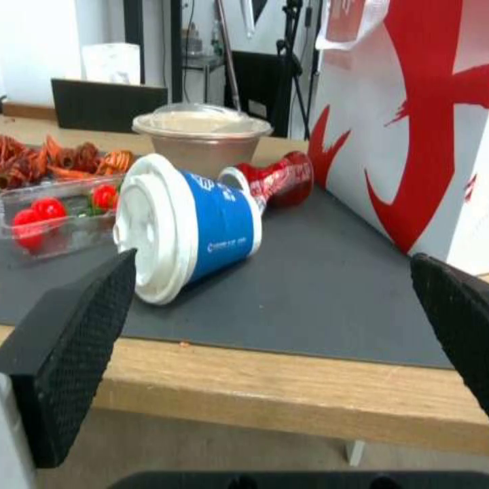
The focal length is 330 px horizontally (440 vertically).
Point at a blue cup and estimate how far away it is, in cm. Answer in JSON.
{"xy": [189, 224], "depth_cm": 24.1}
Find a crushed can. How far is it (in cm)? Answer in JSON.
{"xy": [277, 178], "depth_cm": 41.1}
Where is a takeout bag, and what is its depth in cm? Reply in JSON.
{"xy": [460, 136], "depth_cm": 30.7}
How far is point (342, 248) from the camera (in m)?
0.380
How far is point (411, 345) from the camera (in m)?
0.260
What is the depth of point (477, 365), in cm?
9.0
